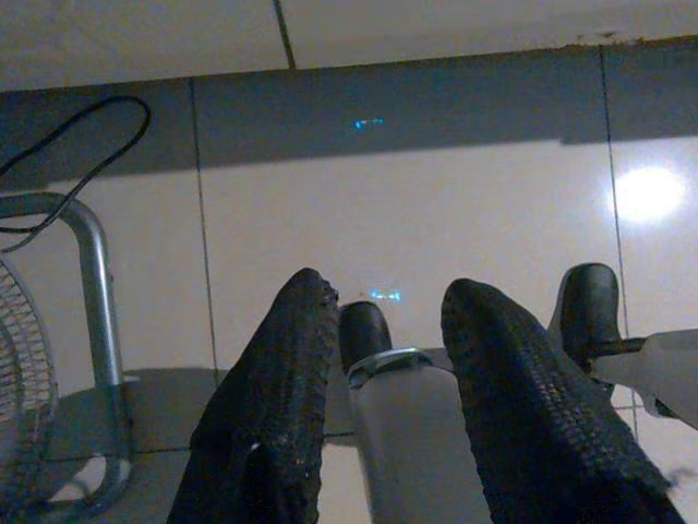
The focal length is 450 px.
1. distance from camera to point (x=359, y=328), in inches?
23.3 in.
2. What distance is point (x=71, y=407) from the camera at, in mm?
580 mm.
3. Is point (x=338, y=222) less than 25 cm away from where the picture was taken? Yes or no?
No.
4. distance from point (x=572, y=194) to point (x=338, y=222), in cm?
32.5 cm.
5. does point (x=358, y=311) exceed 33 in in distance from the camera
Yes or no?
No.
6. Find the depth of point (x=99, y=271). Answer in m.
0.580 m.
